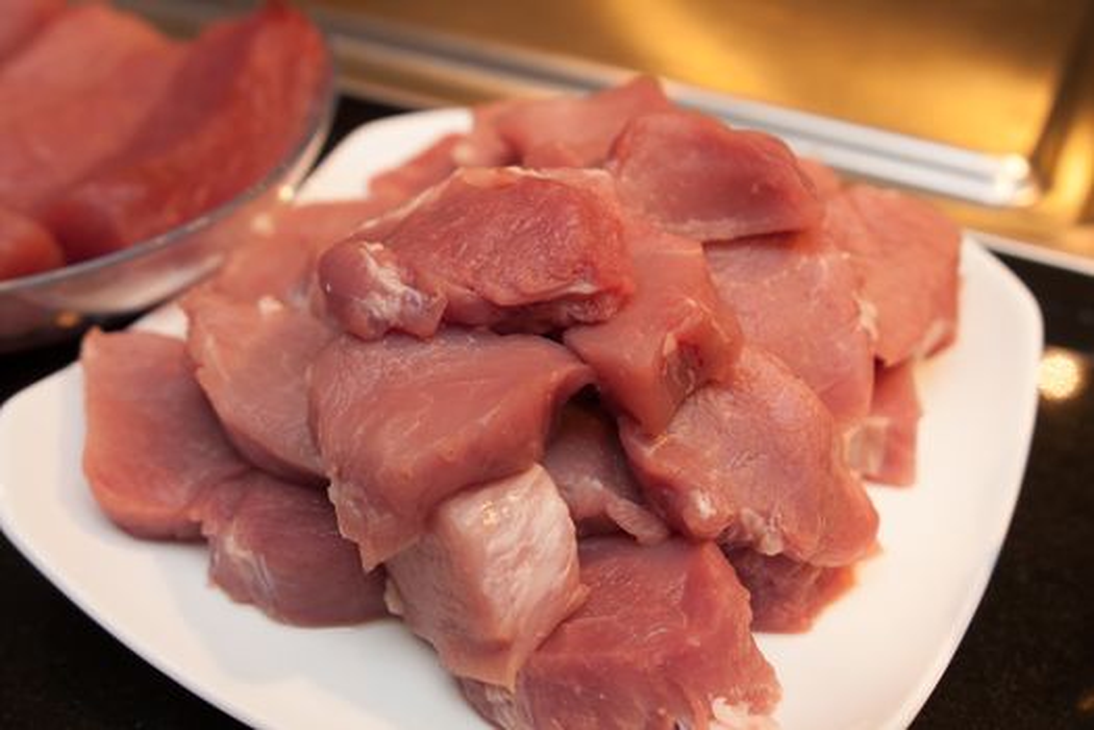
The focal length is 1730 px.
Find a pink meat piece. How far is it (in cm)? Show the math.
Position in the image: (494, 253)
Opposite edges: (319, 270), (619, 240)
Span in pixels = √((619 - 319)² + (270 - 240)²) = 301 px
True span ≈ 7.0 cm
Depth = focal length × true span / span in pixels = 1730 × 7.0 / 301 = 40.2 cm
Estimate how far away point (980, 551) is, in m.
0.429
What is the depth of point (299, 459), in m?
0.417
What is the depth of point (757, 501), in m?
0.400
